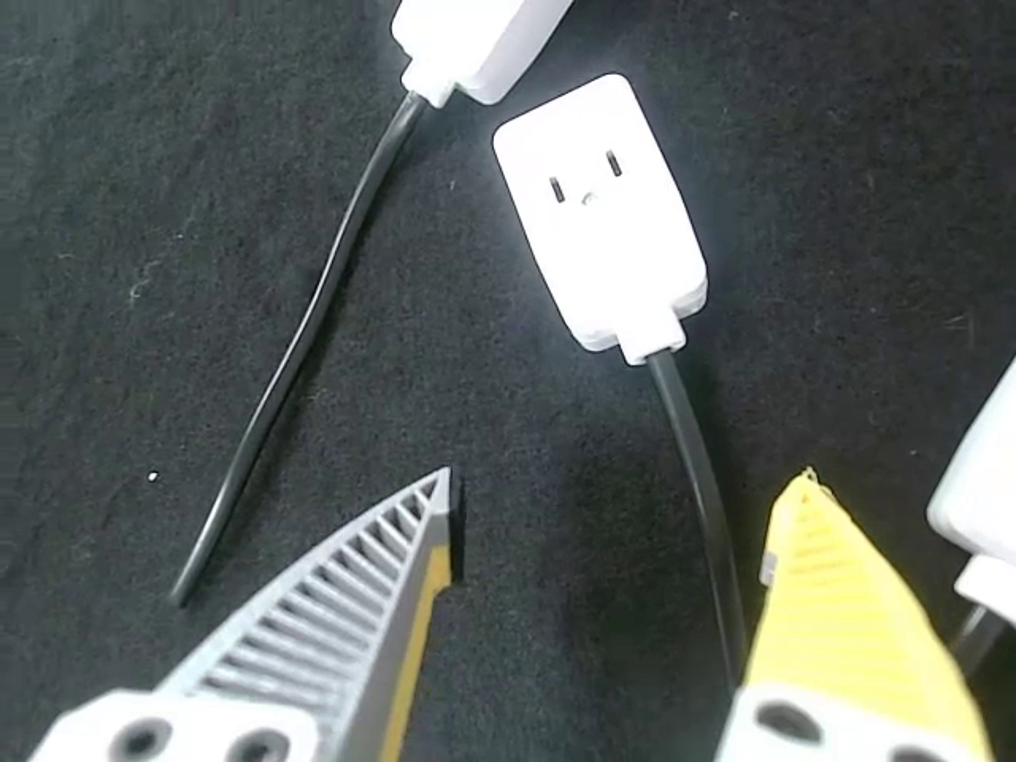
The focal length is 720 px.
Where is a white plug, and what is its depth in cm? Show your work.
Pixel: (597, 199)
Opposite edges: (538, 260), (680, 194)
Apparent span = √((680 - 538)² + (260 - 194)²) = 157 px
Actual span ≈ 3.0 cm
Distance from the camera = focal length · actual span / apparent span = 720 · 3.0 / 157 = 13.8 cm
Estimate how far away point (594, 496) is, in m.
0.15
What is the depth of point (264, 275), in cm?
18.5
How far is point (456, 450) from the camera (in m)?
0.16
